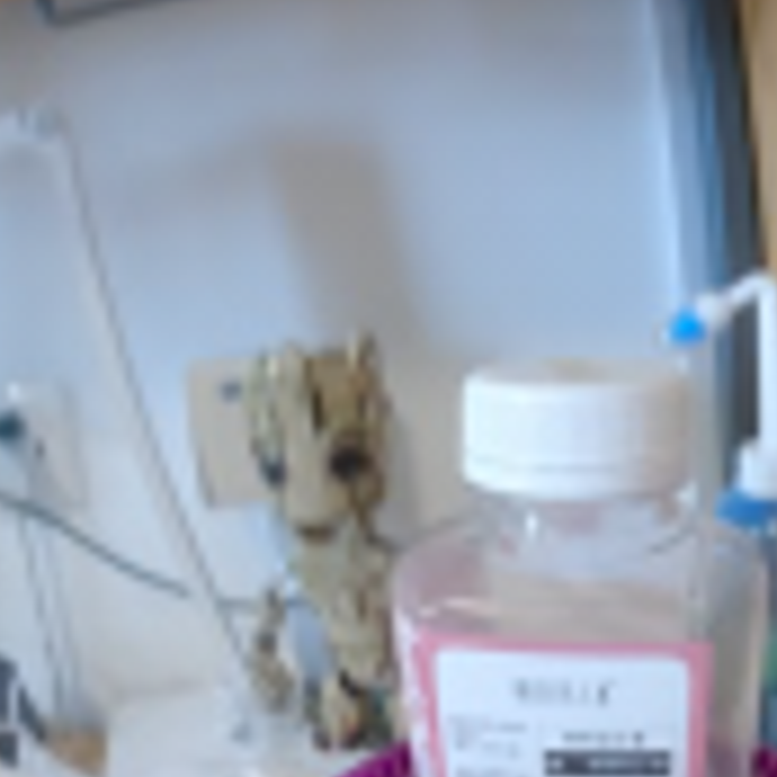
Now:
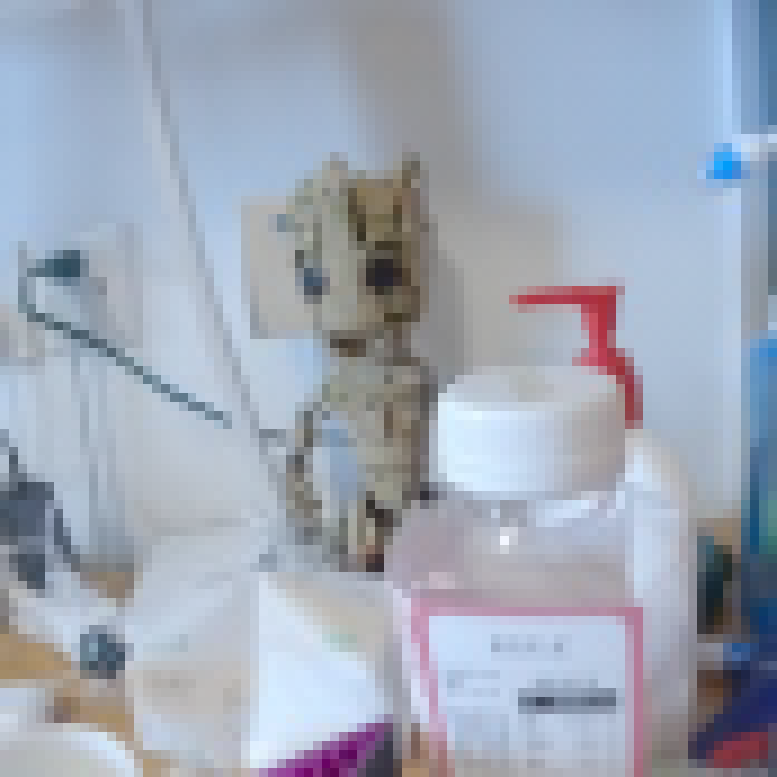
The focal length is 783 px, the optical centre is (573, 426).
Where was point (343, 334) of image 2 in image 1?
[309, 523]
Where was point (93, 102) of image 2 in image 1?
[25, 255]
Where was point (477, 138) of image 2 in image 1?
[420, 291]
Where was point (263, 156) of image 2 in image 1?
[202, 315]
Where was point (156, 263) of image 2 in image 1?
[98, 427]
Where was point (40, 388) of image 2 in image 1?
out of view
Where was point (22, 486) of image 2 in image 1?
out of view
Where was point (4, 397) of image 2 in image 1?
out of view
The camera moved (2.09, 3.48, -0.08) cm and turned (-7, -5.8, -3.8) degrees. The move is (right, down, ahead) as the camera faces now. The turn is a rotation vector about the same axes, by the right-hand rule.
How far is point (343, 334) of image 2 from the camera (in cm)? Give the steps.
In image 1: (309, 523)
Lens distortion: too large to triangulate
Depth ≈ 33.3 cm
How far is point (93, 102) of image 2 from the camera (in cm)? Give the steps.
In image 1: (25, 255)
Lens distortion: too large to triangulate
Depth ≈ 41.3 cm
